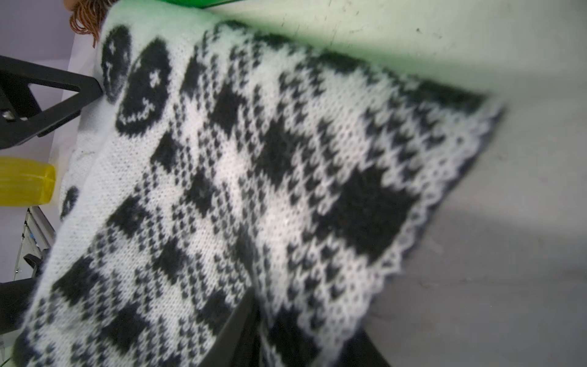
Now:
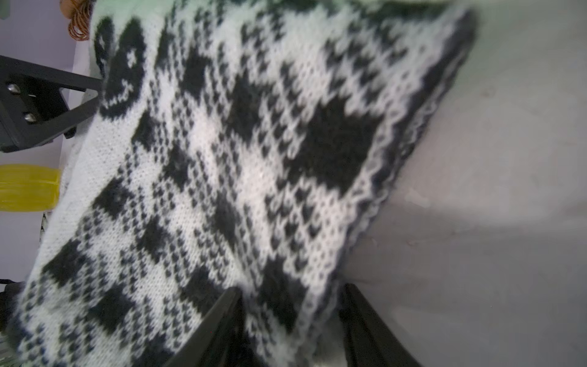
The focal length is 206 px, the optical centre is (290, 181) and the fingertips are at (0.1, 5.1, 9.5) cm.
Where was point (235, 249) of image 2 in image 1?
[256, 279]
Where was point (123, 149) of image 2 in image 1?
[141, 168]
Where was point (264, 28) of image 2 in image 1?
[303, 81]
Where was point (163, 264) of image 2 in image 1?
[180, 286]
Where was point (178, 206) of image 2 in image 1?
[199, 231]
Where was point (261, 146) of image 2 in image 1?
[290, 193]
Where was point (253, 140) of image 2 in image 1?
[283, 185]
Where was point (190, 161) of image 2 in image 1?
[215, 190]
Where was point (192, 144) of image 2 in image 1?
[218, 174]
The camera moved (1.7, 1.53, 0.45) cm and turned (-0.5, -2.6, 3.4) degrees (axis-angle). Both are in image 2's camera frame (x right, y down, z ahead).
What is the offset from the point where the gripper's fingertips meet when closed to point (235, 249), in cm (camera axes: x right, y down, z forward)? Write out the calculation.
Same point in image 1: (256, 279)
Lens distortion: small
With the camera's turn undone = (256, 279) rotated by (0.5, 2.6, -3.4) degrees = (271, 278)
Parallax in x = 271 - 235 = 36 px
Pixels from centre = 271 - 290 = -19 px
Depth = (focal length * move right - pixels from centre * move ahead) / parallax = (206 * 1.7 - (-19) * 0.45) / 36 = (350.2 - (-8.55)) / 36 = 358.75 / 36 = 10.0 cm
Right of the camera ≈ -2.7 cm
Down from the camera ≈ 3.1 cm
Offset = (right, down, depth) - fingertips = (-2.7, 3.1, 10.0) - (0.1, 5.1, 9.5) = (-2.8, -2.0, 0.5) cm
Would the fingertips close on that exact spot? maybe
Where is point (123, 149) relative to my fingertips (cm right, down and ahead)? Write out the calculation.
Same point in image 1: (141, 168)
Lens distortion: small
With the camera's turn undone = (141, 168) rotated by (0.5, 2.6, -3.4) degrees = (154, 175)
Parallax in x = 154 - 123 = 31 px
Pixels from centre = 154 - 290 = -136 px
Depth = (focal length * move right - pixels from centre * move ahead) / parallax = (206 * 1.7 - (-136) * 0.45) / 31 = (350.2 - (-61.2)) / 31 = 411.4 / 31 = 13.3 cm
Right of the camera ≈ -10.8 cm
Down from the camera ≈ -1.9 cm
Offset = (right, down, depth) - fingertips = (-10.8, -1.9, 13.3) - (0.1, 5.1, 9.5) = (-10.9, -7.0, 3.8) cm
Would the fingertips close on that exact spot? no
